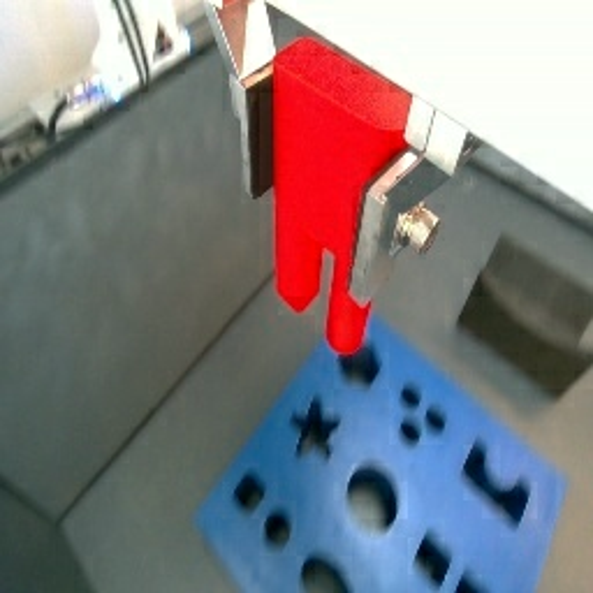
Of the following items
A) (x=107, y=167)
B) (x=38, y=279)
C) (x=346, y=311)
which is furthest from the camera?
(x=107, y=167)

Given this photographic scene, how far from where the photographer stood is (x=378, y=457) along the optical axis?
321 mm

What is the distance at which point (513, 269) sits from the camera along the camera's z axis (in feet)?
1.481

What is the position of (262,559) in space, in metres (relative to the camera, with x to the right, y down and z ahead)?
(-0.021, 0.156, 0.287)

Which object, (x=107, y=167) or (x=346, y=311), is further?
(x=107, y=167)

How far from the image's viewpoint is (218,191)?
0.434m

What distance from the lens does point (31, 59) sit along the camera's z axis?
0.739 metres

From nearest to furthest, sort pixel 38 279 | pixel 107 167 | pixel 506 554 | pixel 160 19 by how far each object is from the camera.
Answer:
pixel 506 554, pixel 38 279, pixel 107 167, pixel 160 19

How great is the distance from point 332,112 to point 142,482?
1.135 feet

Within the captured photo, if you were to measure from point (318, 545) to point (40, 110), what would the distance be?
73.5 centimetres

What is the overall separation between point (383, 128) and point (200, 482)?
0.328 meters

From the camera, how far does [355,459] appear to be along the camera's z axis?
1.050 ft

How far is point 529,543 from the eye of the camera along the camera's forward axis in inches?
11.29

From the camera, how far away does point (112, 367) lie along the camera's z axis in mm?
373

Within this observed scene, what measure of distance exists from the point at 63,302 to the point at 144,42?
326 millimetres

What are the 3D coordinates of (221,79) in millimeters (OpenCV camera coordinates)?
(-82, -197, 434)

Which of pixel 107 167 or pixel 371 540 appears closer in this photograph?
pixel 371 540

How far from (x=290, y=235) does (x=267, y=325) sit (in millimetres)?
277

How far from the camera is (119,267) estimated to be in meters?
0.375

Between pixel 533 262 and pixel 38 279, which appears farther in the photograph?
pixel 533 262

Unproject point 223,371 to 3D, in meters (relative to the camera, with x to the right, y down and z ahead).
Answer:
(-0.076, 0.063, 0.419)

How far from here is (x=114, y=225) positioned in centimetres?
37.2

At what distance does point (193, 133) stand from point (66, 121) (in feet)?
1.061
